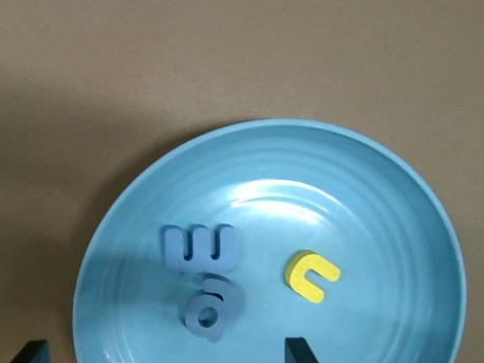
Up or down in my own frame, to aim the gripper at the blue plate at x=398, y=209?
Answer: Up.
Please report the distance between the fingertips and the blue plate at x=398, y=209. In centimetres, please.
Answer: ~13.5cm.
